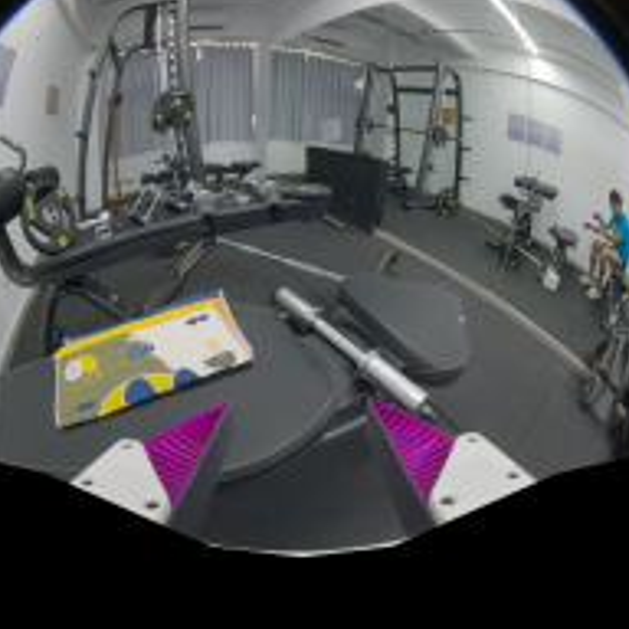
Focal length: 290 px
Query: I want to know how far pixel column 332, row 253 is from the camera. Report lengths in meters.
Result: 2.129m
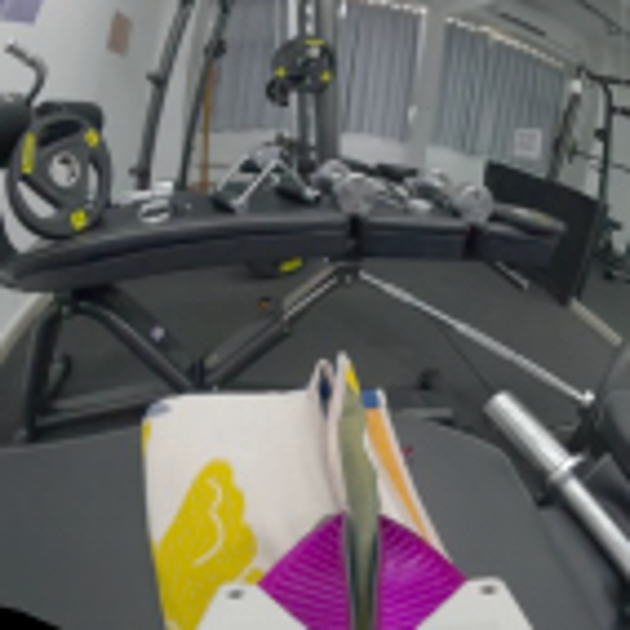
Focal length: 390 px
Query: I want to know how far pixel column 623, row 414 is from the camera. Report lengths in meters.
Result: 0.346m
